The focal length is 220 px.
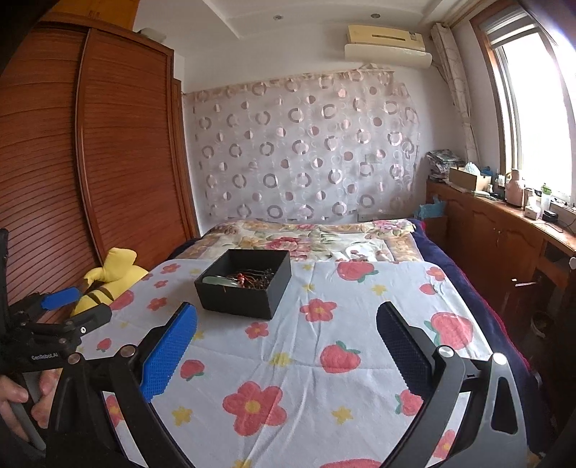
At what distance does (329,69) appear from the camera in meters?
1.606

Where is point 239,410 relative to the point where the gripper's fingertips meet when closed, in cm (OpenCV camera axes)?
(-5.1, 13.7, 5.0)

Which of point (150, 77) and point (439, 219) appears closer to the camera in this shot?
point (150, 77)

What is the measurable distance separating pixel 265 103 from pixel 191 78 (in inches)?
38.38

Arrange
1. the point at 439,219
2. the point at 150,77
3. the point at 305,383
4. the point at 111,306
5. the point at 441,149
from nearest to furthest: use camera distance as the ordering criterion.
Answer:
the point at 305,383 → the point at 111,306 → the point at 150,77 → the point at 439,219 → the point at 441,149

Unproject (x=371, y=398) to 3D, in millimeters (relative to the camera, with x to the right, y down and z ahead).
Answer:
(87, 161, 176)

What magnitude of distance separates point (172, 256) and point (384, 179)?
1.890 m

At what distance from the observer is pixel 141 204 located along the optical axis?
967 millimetres

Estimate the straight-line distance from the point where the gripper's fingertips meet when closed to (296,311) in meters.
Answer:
0.212

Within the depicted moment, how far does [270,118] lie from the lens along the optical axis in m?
1.881

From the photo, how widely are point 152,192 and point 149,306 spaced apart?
3.070ft

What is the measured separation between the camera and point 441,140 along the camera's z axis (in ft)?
5.448

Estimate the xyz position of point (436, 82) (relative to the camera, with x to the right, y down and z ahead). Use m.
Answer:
(1.519, -1.636, 1.414)

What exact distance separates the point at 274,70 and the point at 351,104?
83.2 centimetres

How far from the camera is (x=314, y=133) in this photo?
188.3 cm

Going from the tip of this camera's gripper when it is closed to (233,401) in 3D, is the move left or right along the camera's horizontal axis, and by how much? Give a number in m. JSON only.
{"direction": "left", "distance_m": 0.059}

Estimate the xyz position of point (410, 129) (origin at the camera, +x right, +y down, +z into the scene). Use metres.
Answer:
(1.179, -1.086, 1.677)

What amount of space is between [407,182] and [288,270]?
1993 mm

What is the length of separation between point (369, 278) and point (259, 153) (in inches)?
76.41

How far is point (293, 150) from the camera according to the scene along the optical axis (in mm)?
1976

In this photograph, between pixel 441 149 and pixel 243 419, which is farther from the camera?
pixel 441 149

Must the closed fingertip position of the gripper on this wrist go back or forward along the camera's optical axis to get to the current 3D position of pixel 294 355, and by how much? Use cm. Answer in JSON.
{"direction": "forward", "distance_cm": 12.0}

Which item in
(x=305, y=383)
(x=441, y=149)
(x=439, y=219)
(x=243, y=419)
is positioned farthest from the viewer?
(x=441, y=149)

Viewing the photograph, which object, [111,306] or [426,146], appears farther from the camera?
[426,146]

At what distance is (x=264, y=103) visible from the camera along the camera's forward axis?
1.827 meters

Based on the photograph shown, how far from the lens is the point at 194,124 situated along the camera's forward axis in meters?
1.974

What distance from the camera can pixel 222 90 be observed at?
5.930 ft
